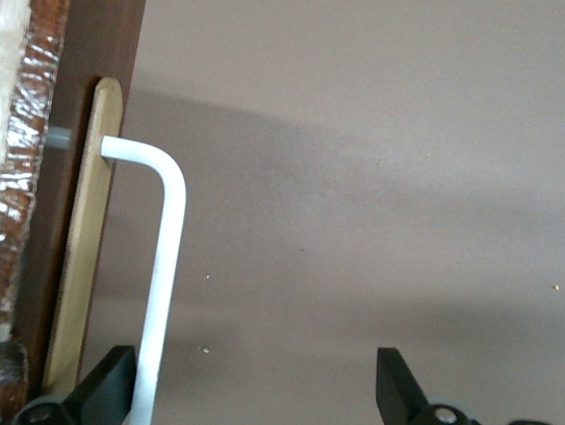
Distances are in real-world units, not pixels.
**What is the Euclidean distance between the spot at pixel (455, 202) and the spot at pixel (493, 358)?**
5.5 in

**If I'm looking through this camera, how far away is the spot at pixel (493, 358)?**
13.6 in

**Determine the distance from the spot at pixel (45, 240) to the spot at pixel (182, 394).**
8.7 in

